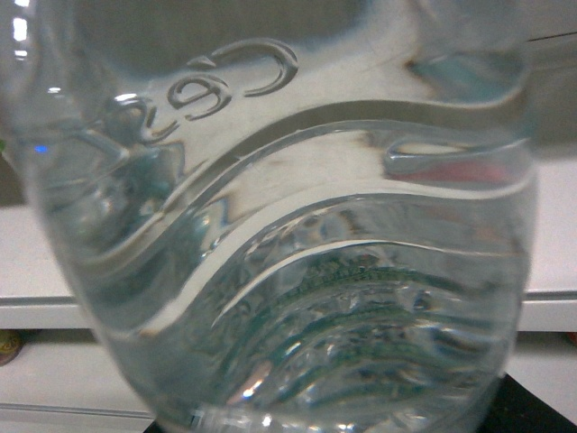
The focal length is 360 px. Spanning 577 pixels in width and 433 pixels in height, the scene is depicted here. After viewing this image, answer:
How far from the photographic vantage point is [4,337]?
0.644m

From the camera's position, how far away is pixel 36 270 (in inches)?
14.00

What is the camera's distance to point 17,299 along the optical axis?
0.333m

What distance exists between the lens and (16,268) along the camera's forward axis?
364mm

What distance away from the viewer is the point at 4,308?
332mm

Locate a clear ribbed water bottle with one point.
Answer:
(289, 271)

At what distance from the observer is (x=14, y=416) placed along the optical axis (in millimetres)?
576
